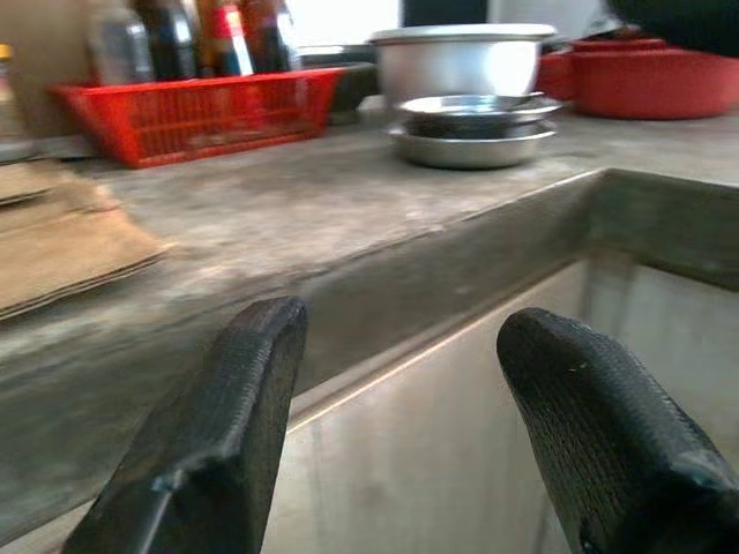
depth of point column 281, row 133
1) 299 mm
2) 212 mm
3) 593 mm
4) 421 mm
3)
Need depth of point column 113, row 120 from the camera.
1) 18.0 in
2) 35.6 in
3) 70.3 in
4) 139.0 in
1)
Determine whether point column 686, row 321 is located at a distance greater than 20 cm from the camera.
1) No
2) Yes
2)
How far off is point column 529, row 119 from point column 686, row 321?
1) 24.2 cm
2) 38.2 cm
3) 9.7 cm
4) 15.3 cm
1)
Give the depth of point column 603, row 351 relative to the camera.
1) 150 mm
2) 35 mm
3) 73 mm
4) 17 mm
3)
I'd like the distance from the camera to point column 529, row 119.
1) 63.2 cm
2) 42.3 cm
2)
